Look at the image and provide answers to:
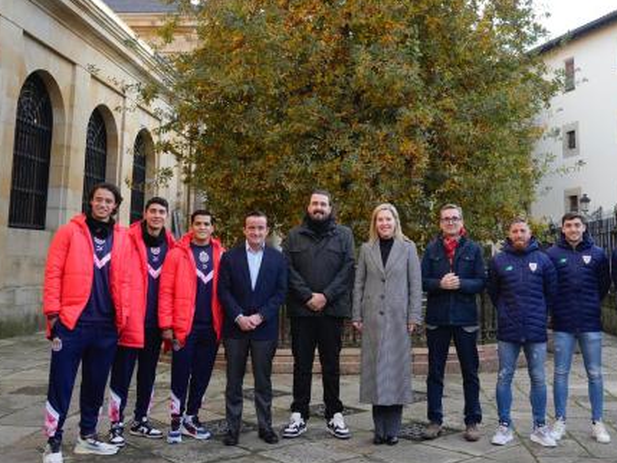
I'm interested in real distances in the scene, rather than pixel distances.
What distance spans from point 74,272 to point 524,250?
358 centimetres

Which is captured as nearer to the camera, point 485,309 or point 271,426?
point 271,426

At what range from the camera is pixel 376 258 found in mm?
5285

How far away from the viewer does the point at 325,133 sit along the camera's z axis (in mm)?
9172

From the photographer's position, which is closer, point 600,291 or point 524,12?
point 600,291

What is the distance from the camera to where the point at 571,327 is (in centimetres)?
495

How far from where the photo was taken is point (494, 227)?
9892mm

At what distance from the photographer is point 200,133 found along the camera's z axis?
10381 mm

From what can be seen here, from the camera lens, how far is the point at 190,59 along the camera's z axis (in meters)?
10.3

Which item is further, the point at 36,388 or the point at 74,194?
the point at 74,194

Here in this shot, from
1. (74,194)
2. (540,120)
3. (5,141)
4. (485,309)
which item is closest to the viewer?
(485,309)

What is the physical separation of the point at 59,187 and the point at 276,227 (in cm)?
606

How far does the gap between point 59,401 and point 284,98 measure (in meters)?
5.93

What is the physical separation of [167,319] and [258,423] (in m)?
1.21

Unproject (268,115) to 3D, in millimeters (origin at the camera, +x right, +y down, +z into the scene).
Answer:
(-593, -1754, 9346)

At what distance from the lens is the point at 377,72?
28.6ft

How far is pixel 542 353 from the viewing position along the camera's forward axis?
4.93 m

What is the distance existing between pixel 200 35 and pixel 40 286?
6.95 m

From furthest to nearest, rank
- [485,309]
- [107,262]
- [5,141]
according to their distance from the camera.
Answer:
[5,141]
[485,309]
[107,262]

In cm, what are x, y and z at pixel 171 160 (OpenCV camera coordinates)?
(-456, -241, 2119)

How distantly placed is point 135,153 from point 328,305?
12875mm

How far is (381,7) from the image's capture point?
856 cm

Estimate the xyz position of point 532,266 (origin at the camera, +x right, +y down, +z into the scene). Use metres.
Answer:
(1.91, 0.30, 5.01)
